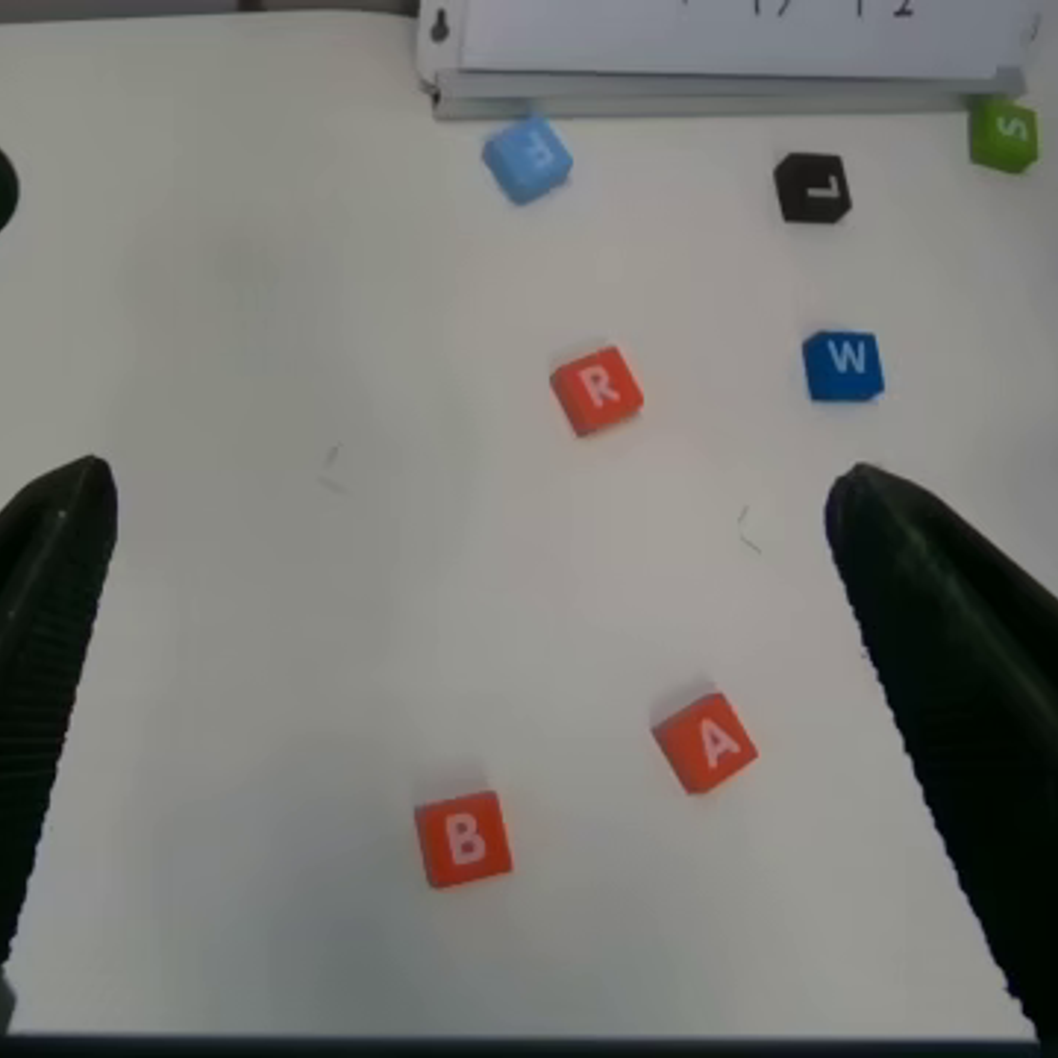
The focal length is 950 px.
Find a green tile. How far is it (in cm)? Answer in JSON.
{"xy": [1006, 136], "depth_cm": 49.3}
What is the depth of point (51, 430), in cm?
37.2
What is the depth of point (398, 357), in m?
0.41
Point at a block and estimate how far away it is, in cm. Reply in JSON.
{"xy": [456, 824], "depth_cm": 34.9}
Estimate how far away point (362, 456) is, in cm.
39.4
